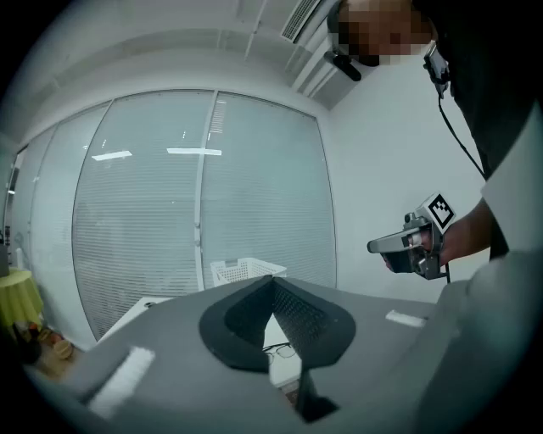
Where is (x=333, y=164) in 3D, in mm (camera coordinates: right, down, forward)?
(631, -520, 1189)

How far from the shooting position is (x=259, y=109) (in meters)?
0.989

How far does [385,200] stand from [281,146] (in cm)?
92.7

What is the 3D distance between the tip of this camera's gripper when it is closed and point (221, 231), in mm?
745

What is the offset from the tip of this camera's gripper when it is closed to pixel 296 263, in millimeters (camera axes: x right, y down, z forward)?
(179, 323, 831)

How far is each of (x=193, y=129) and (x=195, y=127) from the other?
20 millimetres

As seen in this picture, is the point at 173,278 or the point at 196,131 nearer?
the point at 173,278

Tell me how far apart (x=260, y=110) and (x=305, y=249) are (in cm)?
130.2

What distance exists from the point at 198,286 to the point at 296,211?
869mm

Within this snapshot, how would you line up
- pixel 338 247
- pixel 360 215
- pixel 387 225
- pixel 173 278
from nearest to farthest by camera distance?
pixel 173 278 → pixel 387 225 → pixel 360 215 → pixel 338 247

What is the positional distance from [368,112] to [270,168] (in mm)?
1125

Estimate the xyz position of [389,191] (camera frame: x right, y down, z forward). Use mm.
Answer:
(839, -162, 717)

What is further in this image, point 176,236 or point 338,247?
point 338,247

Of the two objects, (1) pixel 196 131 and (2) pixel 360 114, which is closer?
(1) pixel 196 131

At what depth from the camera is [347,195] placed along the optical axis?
3.443 ft

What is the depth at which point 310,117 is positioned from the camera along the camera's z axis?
4.013 ft

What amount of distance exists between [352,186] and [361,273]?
744mm

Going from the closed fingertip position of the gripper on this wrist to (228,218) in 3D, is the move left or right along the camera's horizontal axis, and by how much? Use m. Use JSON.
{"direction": "left", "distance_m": 0.290}

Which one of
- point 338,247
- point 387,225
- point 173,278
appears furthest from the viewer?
point 338,247

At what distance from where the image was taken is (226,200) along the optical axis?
2.651ft

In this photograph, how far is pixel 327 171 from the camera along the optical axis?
1.180 m

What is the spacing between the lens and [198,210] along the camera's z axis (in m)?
0.731

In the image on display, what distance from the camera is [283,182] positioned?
0.981 m

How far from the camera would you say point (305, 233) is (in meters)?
0.998

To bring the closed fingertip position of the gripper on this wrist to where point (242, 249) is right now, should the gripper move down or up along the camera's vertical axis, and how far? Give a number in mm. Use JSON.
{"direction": "down", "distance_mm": 177}

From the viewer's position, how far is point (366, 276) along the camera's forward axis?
81.6 centimetres

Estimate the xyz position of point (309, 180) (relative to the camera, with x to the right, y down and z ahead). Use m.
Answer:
(0.324, -0.296, 1.079)
